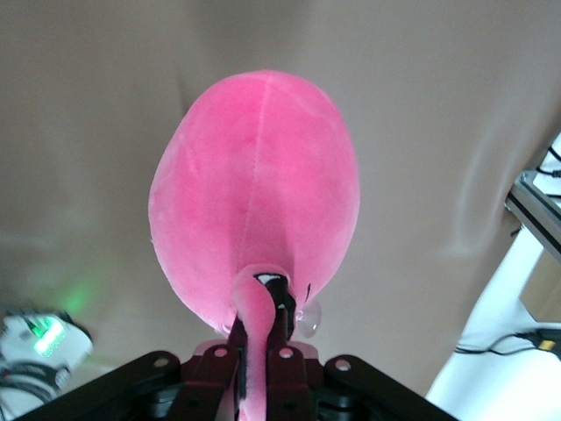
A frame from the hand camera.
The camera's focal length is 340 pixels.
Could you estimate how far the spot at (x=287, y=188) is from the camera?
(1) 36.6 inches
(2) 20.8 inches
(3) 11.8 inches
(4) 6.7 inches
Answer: 4
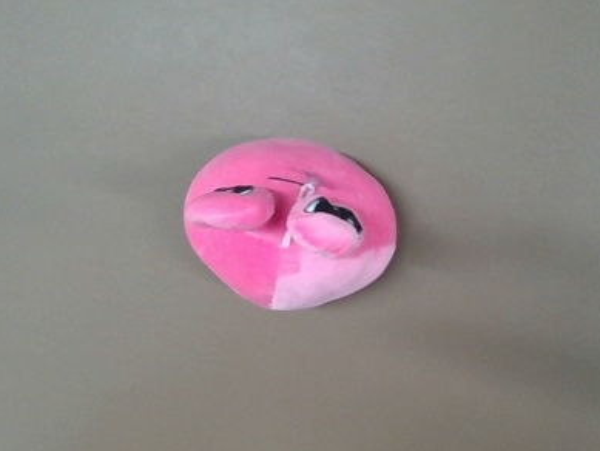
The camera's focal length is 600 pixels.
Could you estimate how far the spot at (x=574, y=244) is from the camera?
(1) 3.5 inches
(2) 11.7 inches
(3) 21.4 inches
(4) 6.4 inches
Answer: 3
